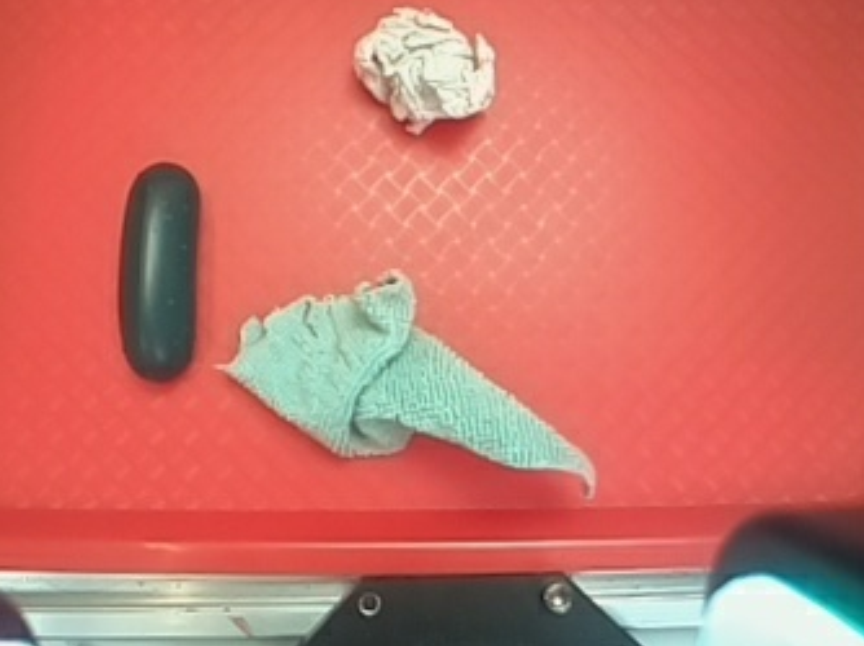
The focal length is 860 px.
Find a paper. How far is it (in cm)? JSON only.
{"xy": [425, 68], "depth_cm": 28.6}
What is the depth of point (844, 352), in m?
0.295
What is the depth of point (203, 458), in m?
0.286
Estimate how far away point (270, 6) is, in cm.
30.2
